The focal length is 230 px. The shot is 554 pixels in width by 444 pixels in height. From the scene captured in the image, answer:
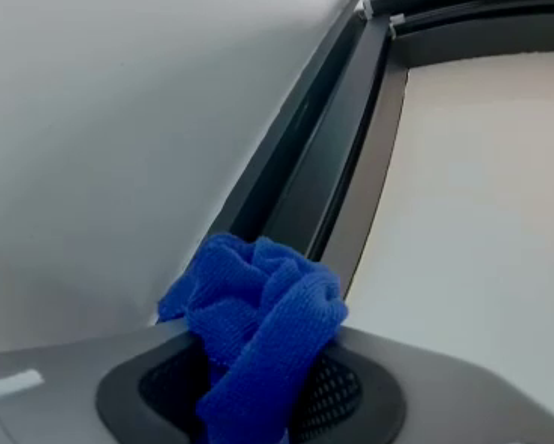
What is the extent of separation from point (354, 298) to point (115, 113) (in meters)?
0.23

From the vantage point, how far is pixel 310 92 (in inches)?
8.23

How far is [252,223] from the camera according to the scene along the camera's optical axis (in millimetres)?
174

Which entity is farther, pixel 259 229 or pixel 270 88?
pixel 270 88

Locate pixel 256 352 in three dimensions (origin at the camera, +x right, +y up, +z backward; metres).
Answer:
(-0.006, -0.044, -0.071)

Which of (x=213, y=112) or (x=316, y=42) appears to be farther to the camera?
(x=316, y=42)

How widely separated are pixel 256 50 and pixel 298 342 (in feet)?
0.83

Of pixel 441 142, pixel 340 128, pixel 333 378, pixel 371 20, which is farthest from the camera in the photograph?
pixel 371 20

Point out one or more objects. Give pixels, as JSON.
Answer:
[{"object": "cloth", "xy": [261, 331]}]

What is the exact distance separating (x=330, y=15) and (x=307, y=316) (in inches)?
16.58

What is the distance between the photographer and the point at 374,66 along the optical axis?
181mm

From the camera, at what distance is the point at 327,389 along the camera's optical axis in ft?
0.24

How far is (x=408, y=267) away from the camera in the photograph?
0.17m

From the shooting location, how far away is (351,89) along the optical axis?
0.18m

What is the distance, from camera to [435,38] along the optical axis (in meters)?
0.20

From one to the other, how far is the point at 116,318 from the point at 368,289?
7.83 inches

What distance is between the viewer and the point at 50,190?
0.10m

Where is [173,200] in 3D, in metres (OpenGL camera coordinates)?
(-0.080, 0.016, -0.165)
